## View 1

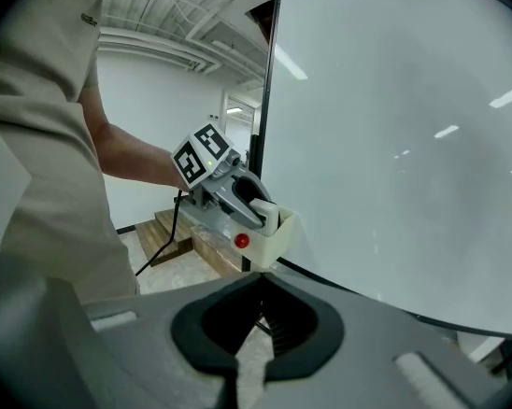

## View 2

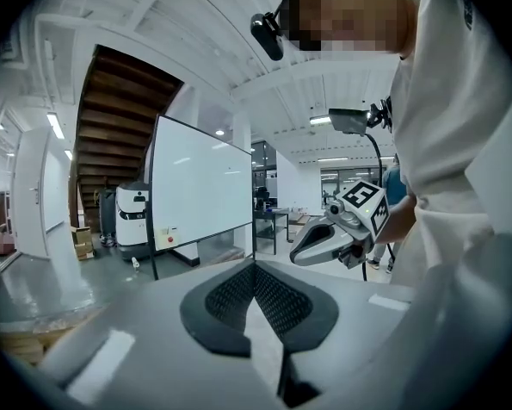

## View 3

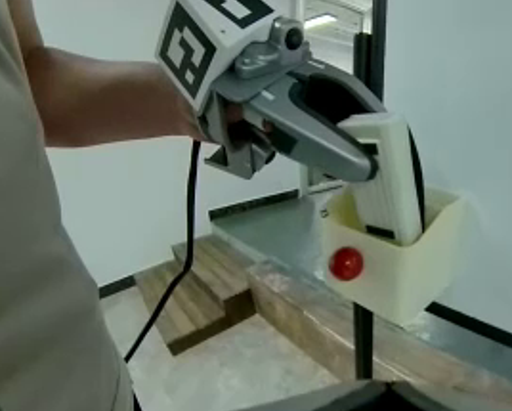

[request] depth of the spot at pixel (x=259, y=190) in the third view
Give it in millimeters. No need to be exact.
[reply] 2666 mm
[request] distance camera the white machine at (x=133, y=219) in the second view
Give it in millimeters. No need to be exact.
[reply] 1296 mm
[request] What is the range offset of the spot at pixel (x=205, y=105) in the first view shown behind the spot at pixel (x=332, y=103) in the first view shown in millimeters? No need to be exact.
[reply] 1855 mm
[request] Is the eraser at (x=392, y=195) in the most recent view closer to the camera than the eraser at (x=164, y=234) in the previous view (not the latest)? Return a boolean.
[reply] true
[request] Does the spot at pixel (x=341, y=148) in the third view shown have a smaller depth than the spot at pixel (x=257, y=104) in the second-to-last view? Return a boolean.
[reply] true
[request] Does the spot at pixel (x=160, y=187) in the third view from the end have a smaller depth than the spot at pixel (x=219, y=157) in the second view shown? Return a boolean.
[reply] false
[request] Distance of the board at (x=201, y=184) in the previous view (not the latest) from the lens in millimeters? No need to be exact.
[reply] 983 mm
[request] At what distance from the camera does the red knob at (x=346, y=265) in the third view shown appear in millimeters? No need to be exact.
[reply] 231 mm
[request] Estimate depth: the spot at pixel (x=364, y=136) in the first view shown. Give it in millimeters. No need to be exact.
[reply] 196 mm
